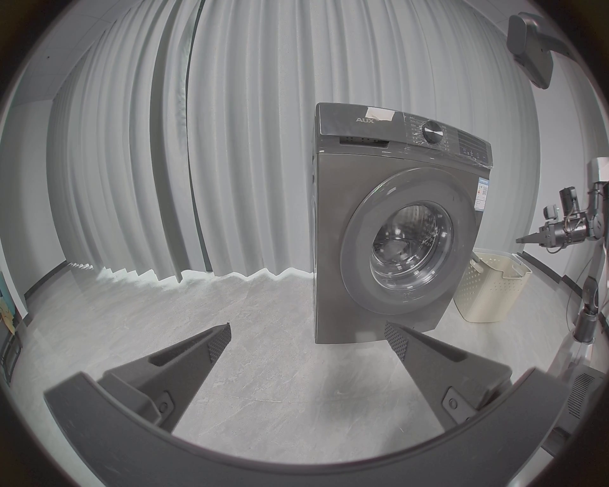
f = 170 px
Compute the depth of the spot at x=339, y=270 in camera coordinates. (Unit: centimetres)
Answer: Approx. 47.5 centimetres.
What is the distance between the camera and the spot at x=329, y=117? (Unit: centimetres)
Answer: Approx. 31.3 centimetres.
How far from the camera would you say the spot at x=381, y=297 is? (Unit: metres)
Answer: Approx. 0.521 metres.
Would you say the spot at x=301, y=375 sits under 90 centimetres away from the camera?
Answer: Yes.
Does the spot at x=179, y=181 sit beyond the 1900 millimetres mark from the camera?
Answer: No.
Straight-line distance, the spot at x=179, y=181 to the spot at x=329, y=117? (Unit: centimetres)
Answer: Approx. 96.3 centimetres.
